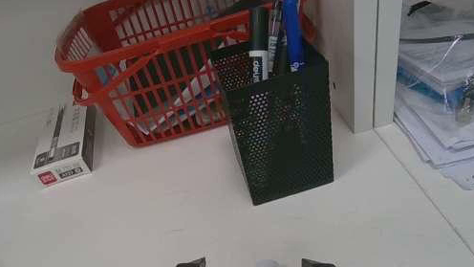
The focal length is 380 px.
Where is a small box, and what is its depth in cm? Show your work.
Pixel: (63, 141)
Endpoints: (38, 142), (93, 148)
Apparent size = sqrt((93 - 38)^2 + (148 - 142)^2) = 55 px
True size: about 6.6 cm
Distance = focal length * true size / apparent size = 380 * 6.6 / 55 = 45.6 cm
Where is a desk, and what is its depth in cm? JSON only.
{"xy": [365, 240], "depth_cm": 27.1}
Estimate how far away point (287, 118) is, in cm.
26.7
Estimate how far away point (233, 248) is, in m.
0.290
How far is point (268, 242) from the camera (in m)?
0.287
